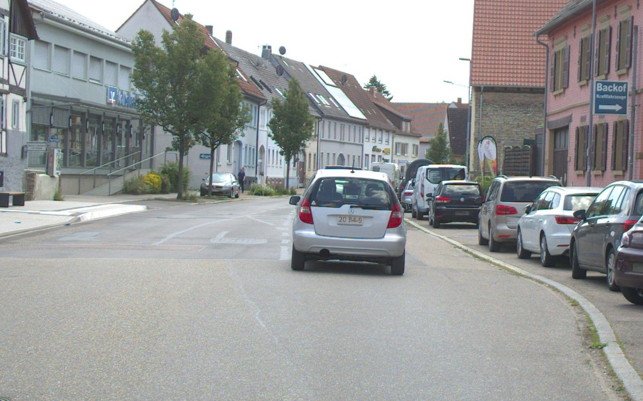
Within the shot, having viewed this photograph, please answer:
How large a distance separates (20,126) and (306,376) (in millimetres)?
39859

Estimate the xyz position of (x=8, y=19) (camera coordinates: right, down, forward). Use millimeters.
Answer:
(-10234, -5883, 46739)

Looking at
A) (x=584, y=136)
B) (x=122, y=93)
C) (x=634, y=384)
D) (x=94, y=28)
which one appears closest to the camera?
(x=634, y=384)

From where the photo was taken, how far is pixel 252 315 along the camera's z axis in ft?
50.0

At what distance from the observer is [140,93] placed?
79801mm

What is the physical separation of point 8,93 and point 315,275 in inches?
1130

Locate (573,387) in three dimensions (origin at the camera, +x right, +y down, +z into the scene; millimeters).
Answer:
(1893, 1397, 10639)

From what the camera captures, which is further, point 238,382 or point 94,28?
point 94,28

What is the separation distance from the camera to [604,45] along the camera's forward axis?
48651 millimetres

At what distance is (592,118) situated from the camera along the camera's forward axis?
50.1 m

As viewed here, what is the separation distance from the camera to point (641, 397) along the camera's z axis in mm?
10286

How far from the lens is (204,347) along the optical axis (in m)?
12.3

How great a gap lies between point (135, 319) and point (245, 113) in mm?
63298

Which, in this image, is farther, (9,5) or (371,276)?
(9,5)

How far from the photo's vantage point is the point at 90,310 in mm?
15344

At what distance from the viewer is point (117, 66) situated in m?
75.1

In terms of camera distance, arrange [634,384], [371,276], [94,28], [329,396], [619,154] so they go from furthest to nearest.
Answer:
[94,28]
[619,154]
[371,276]
[634,384]
[329,396]

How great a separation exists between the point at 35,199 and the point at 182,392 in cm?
3867

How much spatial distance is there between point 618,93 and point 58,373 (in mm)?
33044

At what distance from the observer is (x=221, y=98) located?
69450 mm

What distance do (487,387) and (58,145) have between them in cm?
4817

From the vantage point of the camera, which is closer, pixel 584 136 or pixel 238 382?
pixel 238 382

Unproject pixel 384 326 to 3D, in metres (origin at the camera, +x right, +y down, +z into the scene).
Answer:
(0.64, 1.27, 14.35)
